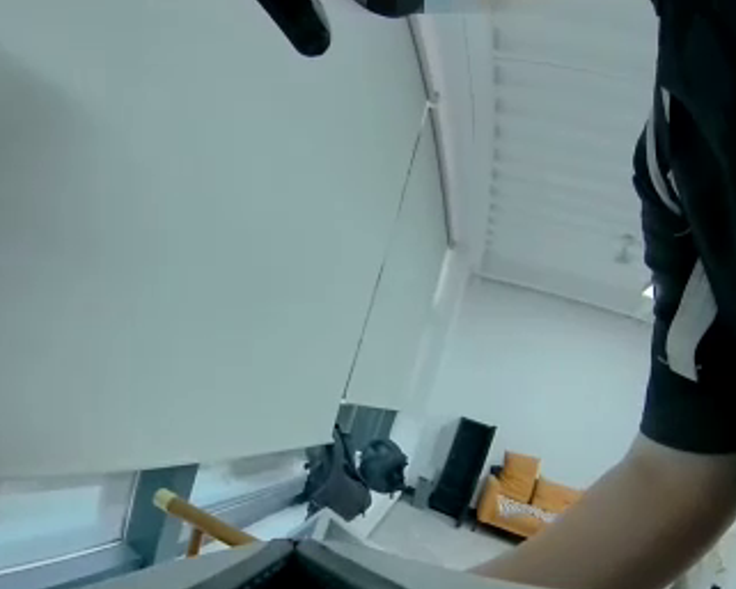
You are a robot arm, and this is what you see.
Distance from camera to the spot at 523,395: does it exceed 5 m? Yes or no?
No.

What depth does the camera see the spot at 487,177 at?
About 3.18 m.

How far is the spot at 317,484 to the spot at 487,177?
About 2.91 m.

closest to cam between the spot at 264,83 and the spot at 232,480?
The spot at 264,83.

